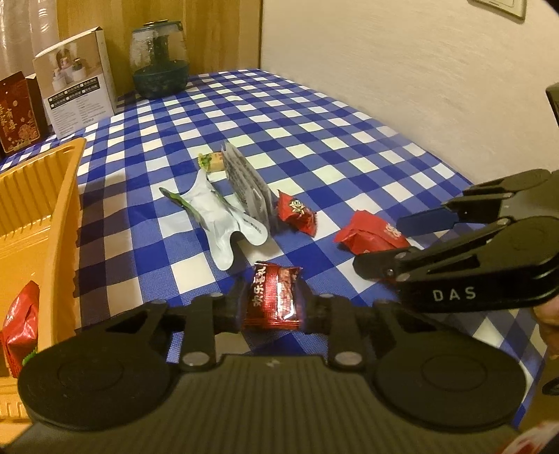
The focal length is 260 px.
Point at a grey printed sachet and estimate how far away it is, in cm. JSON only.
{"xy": [248, 185], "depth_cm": 19.0}
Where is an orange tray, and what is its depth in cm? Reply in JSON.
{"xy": [52, 196], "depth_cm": 20.9}
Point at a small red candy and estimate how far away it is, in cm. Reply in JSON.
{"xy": [297, 211], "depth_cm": 19.8}
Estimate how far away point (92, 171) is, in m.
0.277
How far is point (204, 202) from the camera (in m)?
0.200
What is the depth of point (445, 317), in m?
0.151
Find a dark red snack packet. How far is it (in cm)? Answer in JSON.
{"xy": [274, 299], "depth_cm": 15.1}
